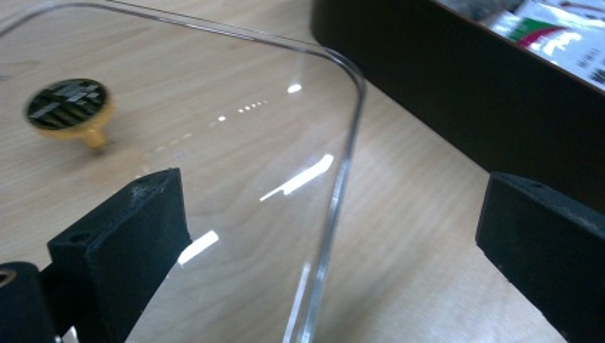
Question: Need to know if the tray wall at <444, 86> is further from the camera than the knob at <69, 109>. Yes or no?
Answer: yes

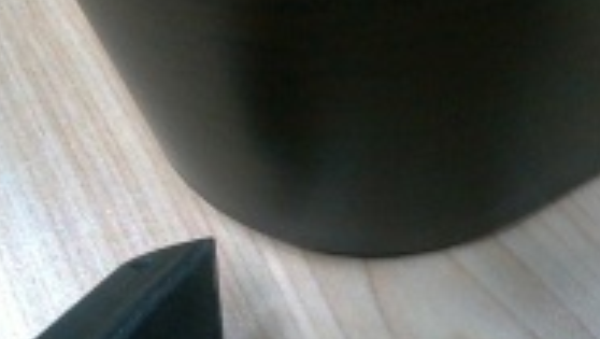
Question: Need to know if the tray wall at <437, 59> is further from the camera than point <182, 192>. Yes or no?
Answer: no

